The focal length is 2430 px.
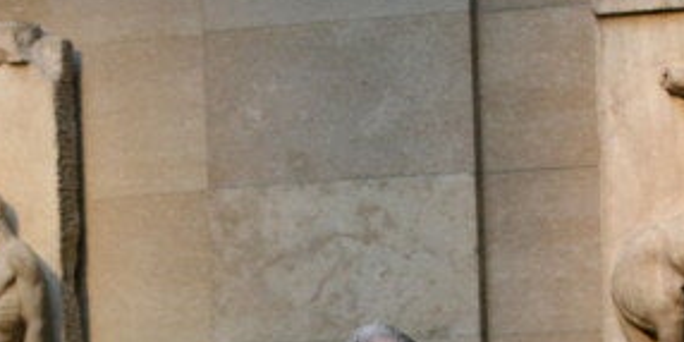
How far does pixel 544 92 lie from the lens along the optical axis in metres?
9.28

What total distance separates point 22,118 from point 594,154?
2.27 m

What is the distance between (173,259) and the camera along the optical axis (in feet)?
31.6

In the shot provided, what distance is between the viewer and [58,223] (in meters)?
9.55

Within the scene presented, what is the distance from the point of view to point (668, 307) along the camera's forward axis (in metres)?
8.58

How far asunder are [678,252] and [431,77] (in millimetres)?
1295

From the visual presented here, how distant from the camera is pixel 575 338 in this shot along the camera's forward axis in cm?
914

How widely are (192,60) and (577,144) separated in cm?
159

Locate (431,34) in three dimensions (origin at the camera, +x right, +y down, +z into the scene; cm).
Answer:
(34, -52, 932)

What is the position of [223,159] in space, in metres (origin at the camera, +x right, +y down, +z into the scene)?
(-0.46, -0.05, 9.56)

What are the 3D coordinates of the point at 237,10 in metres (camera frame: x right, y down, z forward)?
(-0.41, -0.63, 9.60)

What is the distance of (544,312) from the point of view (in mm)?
9171

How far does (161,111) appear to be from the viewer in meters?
9.69

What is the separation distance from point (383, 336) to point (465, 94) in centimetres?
402

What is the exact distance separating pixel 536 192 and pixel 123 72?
1774mm

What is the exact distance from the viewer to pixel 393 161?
30.6ft

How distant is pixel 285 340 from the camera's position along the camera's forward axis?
370 inches

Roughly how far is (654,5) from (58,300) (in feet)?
8.53
